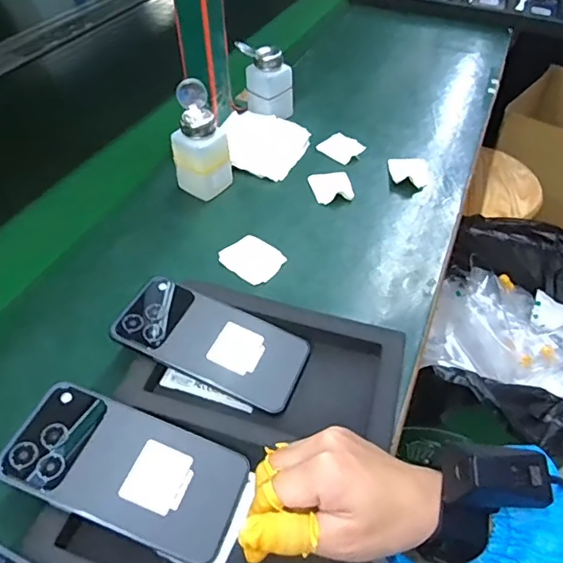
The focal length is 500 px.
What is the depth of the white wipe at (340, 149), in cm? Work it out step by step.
Edges: (315, 146), (365, 148)
True size parallel to the image plane ≈ 7.0 cm
Size in pixels = √((365 − 315)² + (148 − 146)²) = 50 px
Distance from the camera = focal length × true size ÷ size in pixels = 500 × 7.0 ÷ 50 = 70.0 cm
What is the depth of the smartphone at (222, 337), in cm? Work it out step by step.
Edges: (128, 305), (297, 384)
True size parallel to the image plane ≈ 16.4 cm
Size in pixels = √((297 − 128)² + (384 − 305)²) = 187 px
Distance from the camera = focal length × true size ÷ size in pixels = 500 × 16.4 ÷ 187 = 43.9 cm
